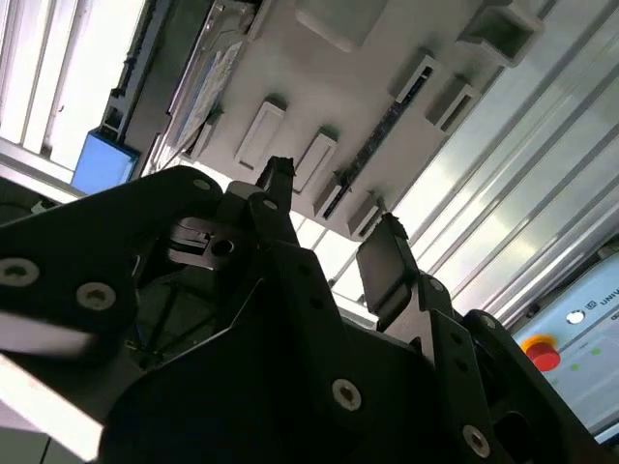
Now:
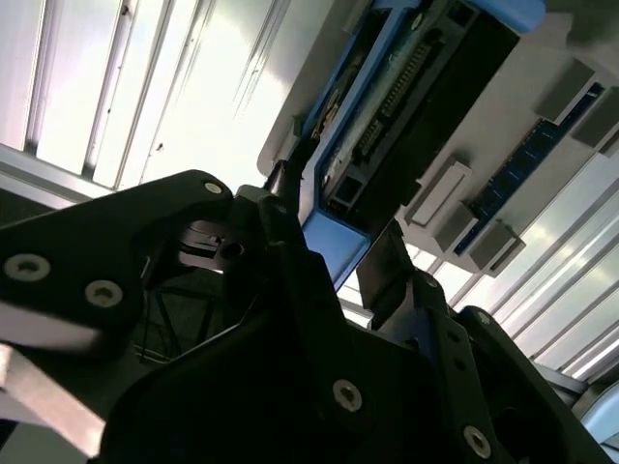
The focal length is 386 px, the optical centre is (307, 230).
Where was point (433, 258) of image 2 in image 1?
[320, 227]
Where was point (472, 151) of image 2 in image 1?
[338, 126]
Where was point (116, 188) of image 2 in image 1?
[22, 144]
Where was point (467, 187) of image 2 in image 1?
[336, 158]
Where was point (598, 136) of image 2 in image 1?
[439, 116]
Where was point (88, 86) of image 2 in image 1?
out of view
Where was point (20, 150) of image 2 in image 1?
out of view
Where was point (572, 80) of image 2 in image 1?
[414, 65]
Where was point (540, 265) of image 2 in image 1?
[416, 238]
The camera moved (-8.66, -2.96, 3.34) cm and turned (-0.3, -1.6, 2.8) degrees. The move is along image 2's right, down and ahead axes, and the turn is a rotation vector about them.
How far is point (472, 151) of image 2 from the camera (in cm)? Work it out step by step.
Same point in image 1: (338, 126)
Lens distortion: small
Without the rotation = (338, 126) rotated by (0.3, 1.6, -2.8) degrees = (344, 122)
Shift in x = 344 − 472 = -128 px
Pixels from centre = 344 − 307 = 37 px
Depth = (focal length × move right − pixels from centre × move ahead) / shift = (386 × (-8.66) − 37 × 3.34) / (-128) = (-3342.76 − 123.58) / (-128) = -3466.34 / (-128) = 27.1 cm
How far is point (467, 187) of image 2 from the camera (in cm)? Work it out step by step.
Same point in image 1: (336, 158)
Lens distortion: small
Without the rotation = (336, 158) rotated by (0.3, 1.6, -2.8) degrees = (343, 154)
Shift in x = 343 − 467 = -124 px
Pixels from centre = 343 − 307 = 36 px
Depth = (focal length × move right − pixels from centre × move ahead) / shift = (386 × (-8.66) − 36 × 3.34) / (-124) = (-3342.76 − 120.24) / (-124) = -3463 / (-124) = 27.9 cm
